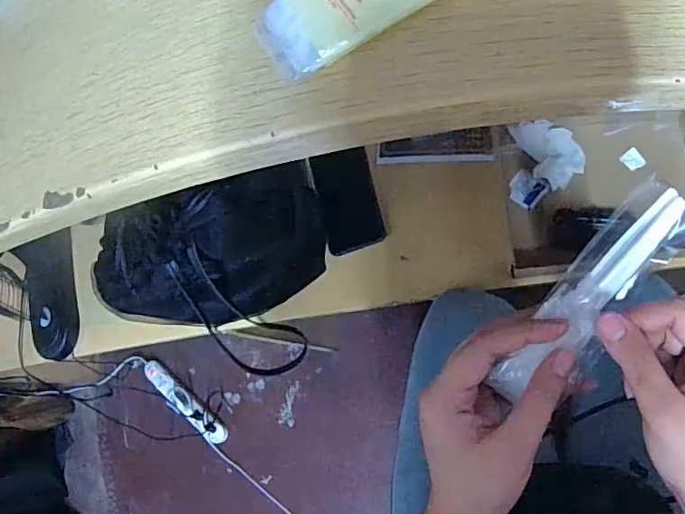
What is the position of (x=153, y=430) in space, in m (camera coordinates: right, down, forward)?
(-0.527, 0.429, 1.376)

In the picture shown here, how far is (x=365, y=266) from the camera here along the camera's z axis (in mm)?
710

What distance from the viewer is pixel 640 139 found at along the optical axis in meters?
0.65

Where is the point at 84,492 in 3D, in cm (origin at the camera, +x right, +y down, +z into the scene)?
(-80.9, 63.1, 141.3)

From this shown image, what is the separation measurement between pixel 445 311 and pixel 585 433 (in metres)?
0.23

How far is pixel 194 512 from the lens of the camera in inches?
52.37

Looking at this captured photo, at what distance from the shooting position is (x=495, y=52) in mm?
228

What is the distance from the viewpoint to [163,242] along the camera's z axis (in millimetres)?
624

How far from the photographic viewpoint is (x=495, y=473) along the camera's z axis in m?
0.26

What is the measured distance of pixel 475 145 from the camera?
0.72 m

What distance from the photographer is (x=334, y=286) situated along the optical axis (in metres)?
0.71

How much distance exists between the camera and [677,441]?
224 millimetres

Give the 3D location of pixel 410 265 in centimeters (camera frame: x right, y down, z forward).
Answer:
(8.4, 1.0, 69.2)
